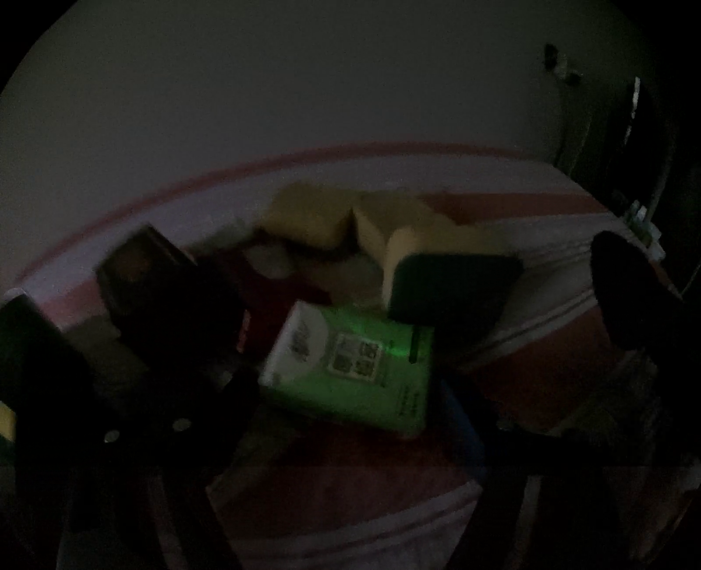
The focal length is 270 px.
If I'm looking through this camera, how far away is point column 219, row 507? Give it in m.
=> 0.086 m
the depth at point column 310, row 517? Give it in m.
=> 0.088 m
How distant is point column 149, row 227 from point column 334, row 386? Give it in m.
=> 0.172 m
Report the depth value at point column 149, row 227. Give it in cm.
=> 15.6 cm
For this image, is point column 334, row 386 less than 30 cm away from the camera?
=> Yep
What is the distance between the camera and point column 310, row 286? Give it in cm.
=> 16.0 cm
